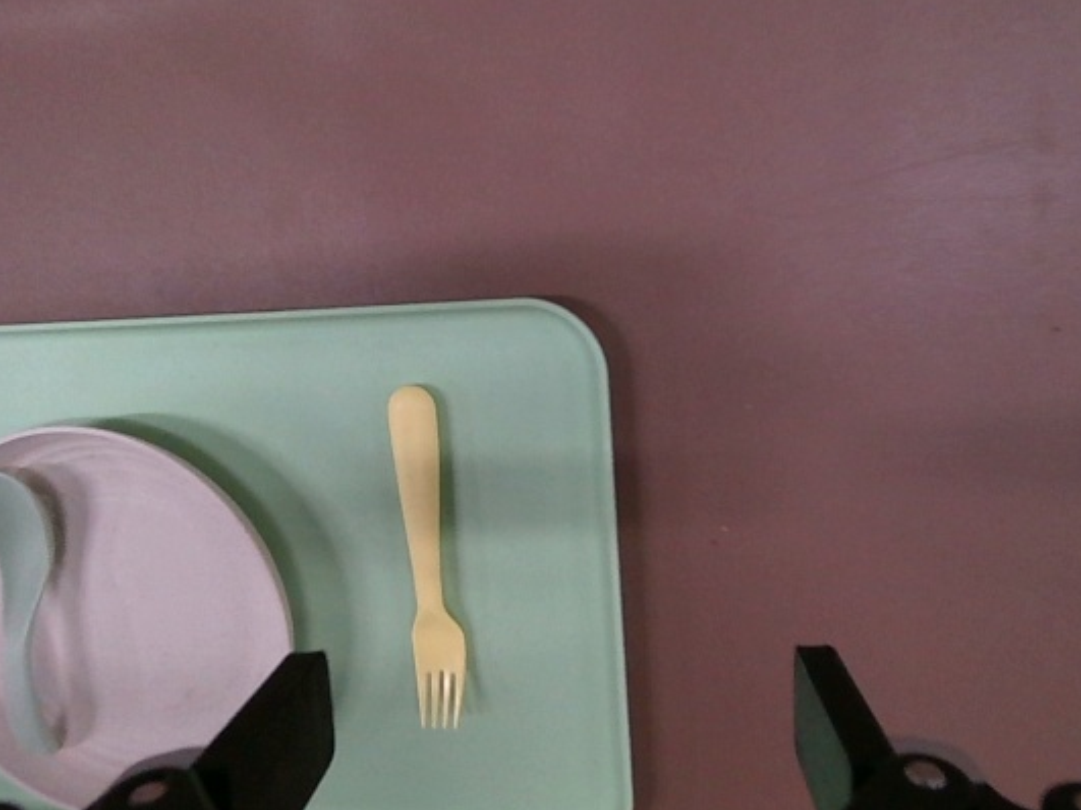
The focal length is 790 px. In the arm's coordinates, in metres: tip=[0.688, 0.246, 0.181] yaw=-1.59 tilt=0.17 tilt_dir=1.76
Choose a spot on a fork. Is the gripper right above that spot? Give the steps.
Fork: pixel (414, 420)
Spot straight below the gripper: (656, 448)
Offset right in the image ~ -0.107 m
Offset up in the image ~ 0.011 m
Image right, in the arm's axes = (cos(yaw), sin(yaw)) = (cos(-1.59), sin(-1.59)) = (-0.019, -1.000)
Image up, in the arm's axes = (-sin(yaw), cos(yaw)) = (1.000, -0.019)
Move = offset right * image right + offset up * image up = -0.107 * (-0.019, -1.000) + 0.011 * (1.000, -0.019) = (0.013, 0.107) m
New position = tip + move = (0.688, 0.246) + (0.013, 0.107) = (0.701, 0.353) m
Length of the move = sqrt(0.013**2 + 0.107**2) = 0.108 m
Lined up (within 0.02 m)? 0.108 >= 0.02, so no
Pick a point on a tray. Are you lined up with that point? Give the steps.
Tray: pixel (269, 399)
Spot straight below the gripper: (656, 448)
Offset right in the image ~ -0.178 m
Offset up in the image ~ 0.020 m
Image right, in the arm's axes = (cos(yaw), sin(yaw)) = (cos(-1.59), sin(-1.59)) = (-0.019, -1.000)
Image up, in the arm's axes = (-sin(yaw), cos(yaw)) = (1.000, -0.019)
Move = offset right * image right + offset up * image up = -0.178 * (-0.019, -1.000) + 0.020 * (1.000, -0.019) = (0.023, 0.178) m
New position = tip + move = (0.688, 0.246) + (0.023, 0.178) = (0.711, 0.424) m
Length of the move = sqrt(0.023**2 + 0.178**2) = 0.179 m
Lined up (within 0.02 m)? 0.179 >= 0.02, so no
